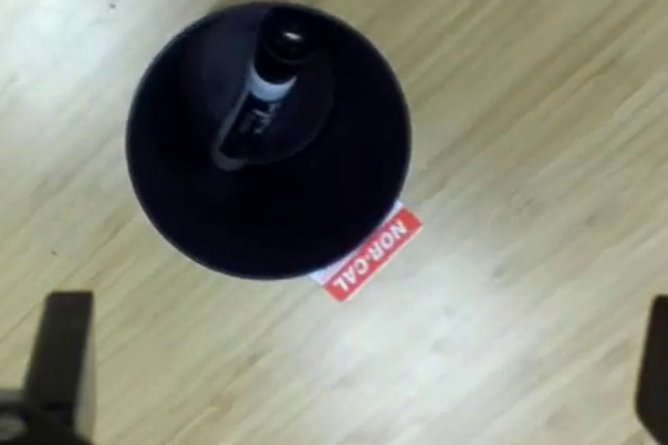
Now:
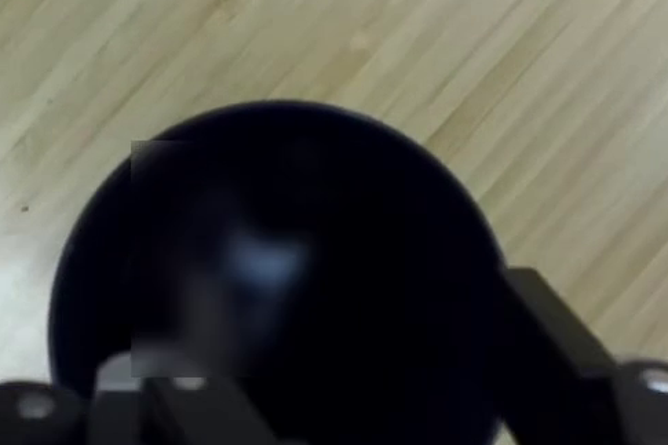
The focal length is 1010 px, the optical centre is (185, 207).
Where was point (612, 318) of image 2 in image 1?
[530, 119]
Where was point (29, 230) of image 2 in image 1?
[115, 22]
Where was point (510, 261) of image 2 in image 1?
[465, 69]
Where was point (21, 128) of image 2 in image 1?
out of view
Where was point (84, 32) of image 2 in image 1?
out of view
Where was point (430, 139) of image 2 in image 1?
out of view
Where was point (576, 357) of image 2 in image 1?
on the gripper
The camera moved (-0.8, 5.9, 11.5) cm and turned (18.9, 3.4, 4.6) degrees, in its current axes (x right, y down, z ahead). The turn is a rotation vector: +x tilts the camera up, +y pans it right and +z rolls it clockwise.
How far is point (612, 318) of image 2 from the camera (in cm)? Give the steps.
In image 1: (530, 119)
Lens distortion: small
Corrected for the turn = (530, 119) rotated by (-18.9, -3.4, -4.6) degrees = (476, 430)
Shift in x = 476 - 612 = -136 px
Pixels from centre = 476 - 185 = 291 px
Depth = (focal length * move right - pixels from centre * move ahead) / shift = (1010 * (-0.8) - 291 * 11.5) / (-136) = (-808 - 3346.5) / (-136) = -4154.5 / (-136) = 30.5 cm
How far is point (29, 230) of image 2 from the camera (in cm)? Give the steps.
In image 1: (115, 22)
Lens distortion: small
Corrected for the turn = (115, 22) rotated by (-18.9, -3.4, -4.6) degrees = (53, 367)
Shift in y = 367 - 230 = 137 px
Pixels from centre = 367 - 207 = 160 px
Depth = (focal length * move down - pixels from centre * move ahead) / shift = (1010 * 5.9 - 160 * 11.5) / 137 = (5959 - 1840) / 137 = 4119 / 137 = 30.1 cm
